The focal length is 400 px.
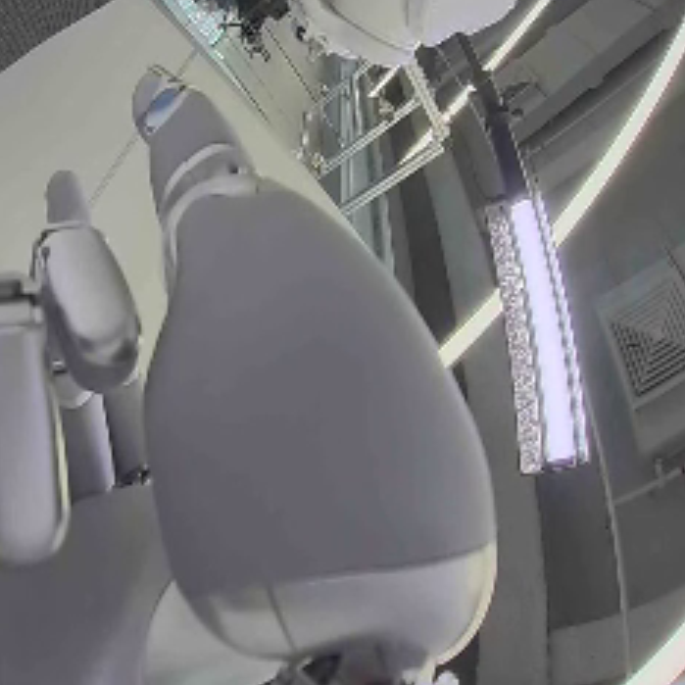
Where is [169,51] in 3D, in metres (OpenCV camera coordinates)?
(-0.597, -0.872, 1.205)

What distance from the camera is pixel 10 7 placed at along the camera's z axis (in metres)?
0.216

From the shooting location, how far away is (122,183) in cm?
117.5

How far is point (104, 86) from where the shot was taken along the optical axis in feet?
3.297

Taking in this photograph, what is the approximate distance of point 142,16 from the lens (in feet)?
3.464

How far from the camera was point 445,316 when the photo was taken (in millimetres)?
2967

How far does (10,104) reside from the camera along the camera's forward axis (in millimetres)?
728

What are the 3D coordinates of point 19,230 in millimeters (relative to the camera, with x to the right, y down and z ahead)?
(-920, -237, 859)

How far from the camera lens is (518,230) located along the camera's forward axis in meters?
0.718

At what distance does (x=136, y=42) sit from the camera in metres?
1.065

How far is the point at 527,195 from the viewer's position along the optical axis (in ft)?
2.348
